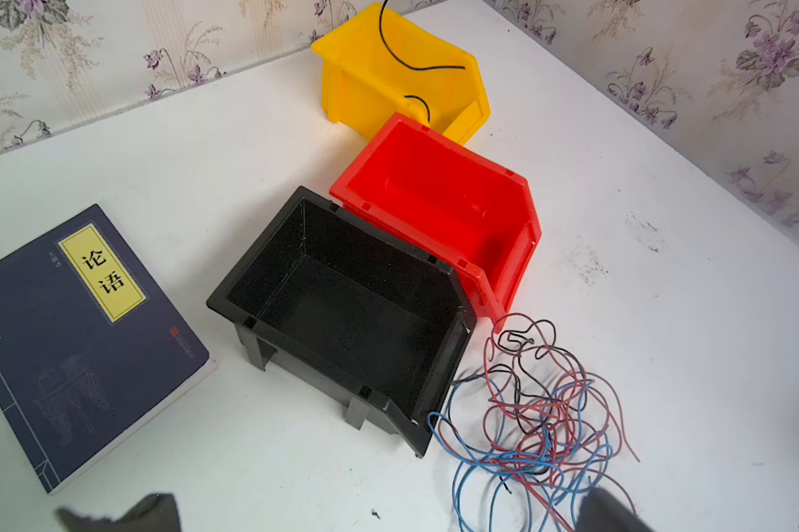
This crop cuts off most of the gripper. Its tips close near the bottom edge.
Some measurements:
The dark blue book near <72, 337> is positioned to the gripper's left.
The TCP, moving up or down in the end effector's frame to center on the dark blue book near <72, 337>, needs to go 10.1 cm down.
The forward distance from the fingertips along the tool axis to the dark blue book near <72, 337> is 20.7 cm.
